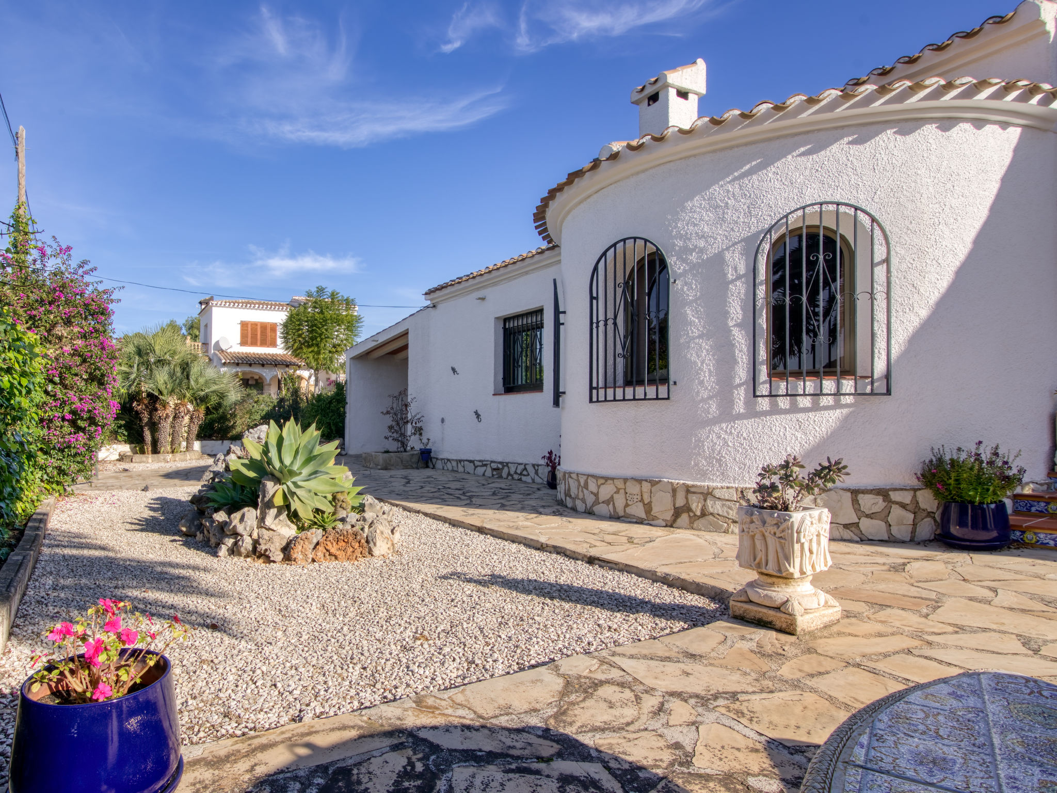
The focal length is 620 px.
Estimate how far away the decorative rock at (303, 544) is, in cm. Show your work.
Opposite edges: (311, 528), (295, 563)
True size: about 31.3 cm
Size in the image = sqrt((311 - 295)^2 + (563 - 528)^2) = 38 px
Distance = focal length * true size / size in the image = 620 * 31.3 / 38 = 510.7 cm
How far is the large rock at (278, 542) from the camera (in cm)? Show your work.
Opposite edges: (257, 534), (296, 534)
True size: about 32.0 cm
Size in the image = 296 - 257 = 39 px
Distance = focal length * true size / size in the image = 620 * 32.0 / 39 = 508.7 cm
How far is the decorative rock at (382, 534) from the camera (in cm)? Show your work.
Opposite edges: (380, 517), (380, 556)
True size: about 32.8 cm
Size in the image = 556 - 517 = 39 px
Distance = focal length * true size / size in the image = 620 * 32.8 / 39 = 521.4 cm
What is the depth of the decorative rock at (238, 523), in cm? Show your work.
Opposite edges: (224, 526), (256, 526)
True size: about 26.6 cm
Size in the image = 256 - 224 = 32 px
Distance = focal length * true size / size in the image = 620 * 26.6 / 32 = 515.4 cm
